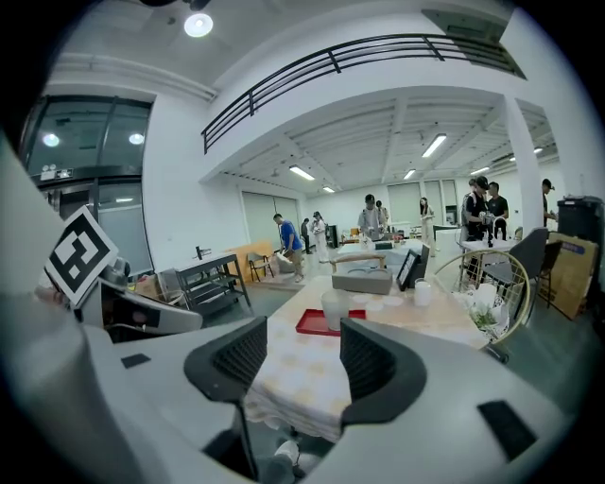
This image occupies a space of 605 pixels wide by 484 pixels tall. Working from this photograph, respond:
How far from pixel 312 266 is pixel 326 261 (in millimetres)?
436

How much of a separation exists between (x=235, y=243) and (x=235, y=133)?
2.381 m

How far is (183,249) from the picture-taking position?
2.288 metres

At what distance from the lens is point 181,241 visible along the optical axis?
2245 mm

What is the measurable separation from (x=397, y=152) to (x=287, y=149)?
2861mm

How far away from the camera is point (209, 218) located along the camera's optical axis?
9.050 feet

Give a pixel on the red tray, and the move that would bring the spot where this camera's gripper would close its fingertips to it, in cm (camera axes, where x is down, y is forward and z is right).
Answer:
(310, 324), offset (18.2, 29.8, 3.1)

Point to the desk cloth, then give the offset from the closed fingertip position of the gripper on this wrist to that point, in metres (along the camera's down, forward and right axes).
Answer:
[302, 374], offset (0.210, 0.131, 0.008)

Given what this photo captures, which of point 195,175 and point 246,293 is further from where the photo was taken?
point 195,175

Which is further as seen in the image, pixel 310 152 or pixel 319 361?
pixel 310 152

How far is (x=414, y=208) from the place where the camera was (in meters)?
4.549

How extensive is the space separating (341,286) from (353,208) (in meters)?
5.313

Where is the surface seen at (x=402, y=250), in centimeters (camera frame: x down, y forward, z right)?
(3.3, 172.3, 136.2)

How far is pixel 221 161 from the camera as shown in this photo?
6.956ft

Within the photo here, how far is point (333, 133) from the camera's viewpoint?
86.27 inches

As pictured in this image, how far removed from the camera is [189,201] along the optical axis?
2.372 metres

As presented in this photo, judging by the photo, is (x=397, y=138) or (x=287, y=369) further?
(x=397, y=138)

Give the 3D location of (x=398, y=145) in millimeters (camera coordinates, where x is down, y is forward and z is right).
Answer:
(-2400, 2539, 2238)

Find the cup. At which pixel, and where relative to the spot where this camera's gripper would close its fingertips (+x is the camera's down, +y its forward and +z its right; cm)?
[335,311], offset (11.2, 24.0, 9.1)

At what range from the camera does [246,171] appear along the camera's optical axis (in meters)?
3.170
